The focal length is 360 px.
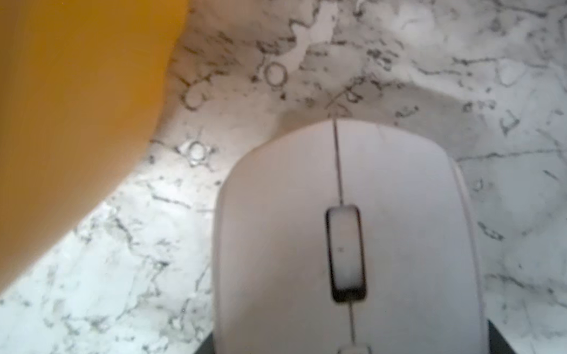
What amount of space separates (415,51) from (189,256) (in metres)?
0.077

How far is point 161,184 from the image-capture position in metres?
0.101

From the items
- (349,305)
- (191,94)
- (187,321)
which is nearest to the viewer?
(349,305)

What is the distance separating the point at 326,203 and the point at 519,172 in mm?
54

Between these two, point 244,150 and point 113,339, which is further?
point 113,339

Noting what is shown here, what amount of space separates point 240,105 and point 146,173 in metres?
0.029

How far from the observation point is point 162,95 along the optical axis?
0.301 feet

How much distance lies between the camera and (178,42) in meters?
0.089

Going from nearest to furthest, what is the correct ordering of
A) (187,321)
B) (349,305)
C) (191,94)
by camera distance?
(349,305)
(191,94)
(187,321)

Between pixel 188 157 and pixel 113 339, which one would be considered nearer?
pixel 188 157

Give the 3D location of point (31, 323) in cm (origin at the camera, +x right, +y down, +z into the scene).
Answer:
(-6.6, 3.6, 12.0)

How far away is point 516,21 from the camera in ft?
0.244

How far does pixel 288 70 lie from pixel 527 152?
0.064 metres

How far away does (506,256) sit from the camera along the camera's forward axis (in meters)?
0.093

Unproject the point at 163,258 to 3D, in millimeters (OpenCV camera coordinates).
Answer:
(-30, 20, 108)

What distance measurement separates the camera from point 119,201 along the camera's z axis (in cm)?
10.4

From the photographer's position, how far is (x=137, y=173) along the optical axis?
101mm

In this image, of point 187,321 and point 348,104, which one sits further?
point 187,321

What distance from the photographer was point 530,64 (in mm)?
77

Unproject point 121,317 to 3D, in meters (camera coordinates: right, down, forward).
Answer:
(-0.042, 0.035, 0.116)

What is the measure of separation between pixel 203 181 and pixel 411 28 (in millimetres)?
63

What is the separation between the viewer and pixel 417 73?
8.2 cm
